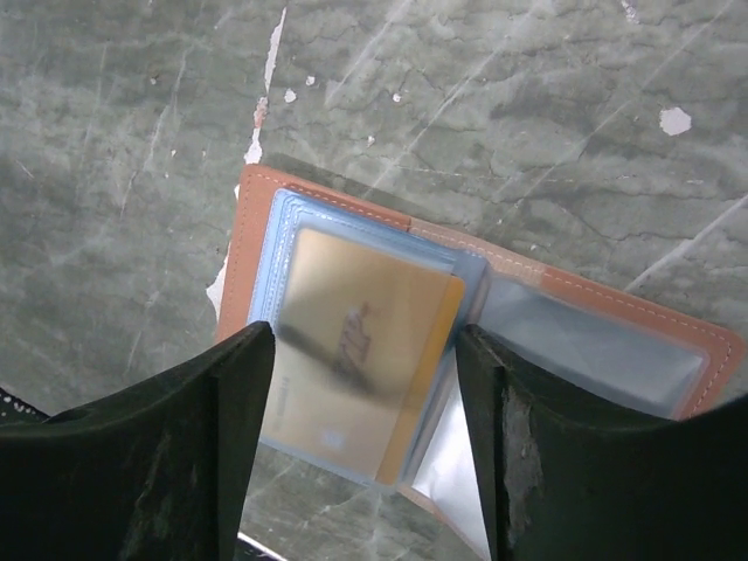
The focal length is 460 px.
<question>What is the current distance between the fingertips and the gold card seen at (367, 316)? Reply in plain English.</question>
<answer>From the end effector fingertips to the gold card seen at (367, 316) it is 0.5cm.</answer>
